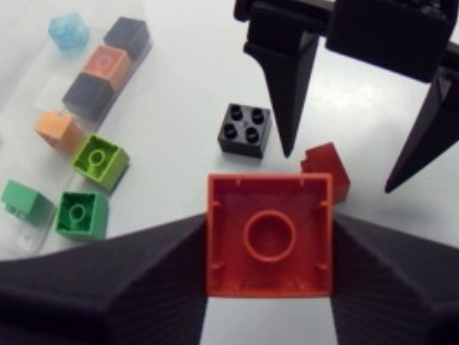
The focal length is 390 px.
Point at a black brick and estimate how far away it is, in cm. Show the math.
Position in the image: (242, 131)
Edges: (239, 154), (249, 108)
Size in pixels = √((249 - 239)² + (154 - 108)²) = 47 px
Physical size ≈ 3.4 cm
Distance from the camera = focal length · physical size / size in pixels = 390 · 3.4 / 47 = 28.2 cm
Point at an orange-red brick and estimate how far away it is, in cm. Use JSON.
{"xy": [271, 237], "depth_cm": 9.9}
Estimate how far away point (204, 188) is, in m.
0.274
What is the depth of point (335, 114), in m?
0.299
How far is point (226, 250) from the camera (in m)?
0.098
